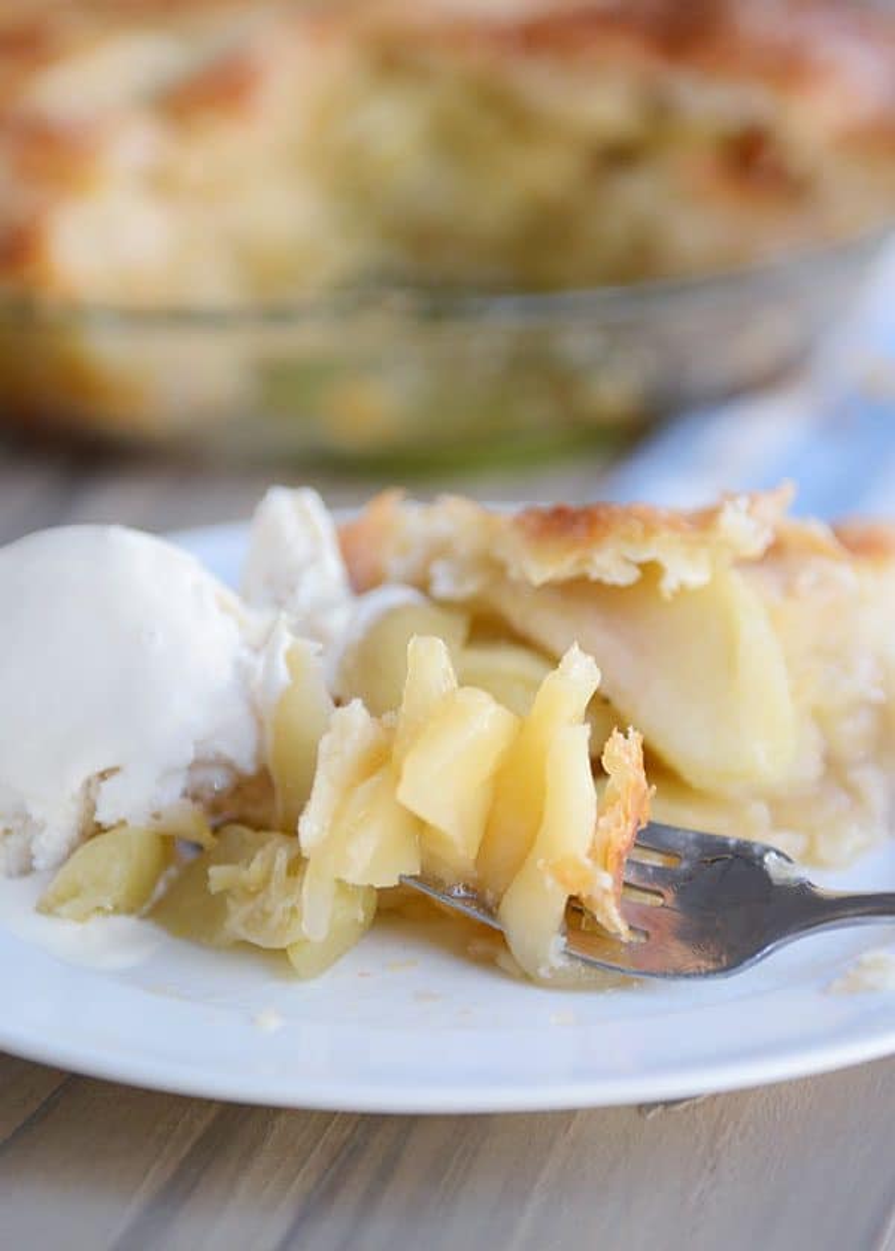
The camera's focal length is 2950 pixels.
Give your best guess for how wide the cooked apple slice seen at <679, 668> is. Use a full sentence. In reality, the cooked apple slice seen at <679, 668> is 32 mm wide.
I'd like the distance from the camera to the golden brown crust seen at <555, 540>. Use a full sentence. From the lens, the golden brown crust seen at <555, 540> is about 520 mm away.
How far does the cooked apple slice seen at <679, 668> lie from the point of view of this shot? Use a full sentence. The image puts the cooked apple slice seen at <679, 668> at a depth of 512 mm.
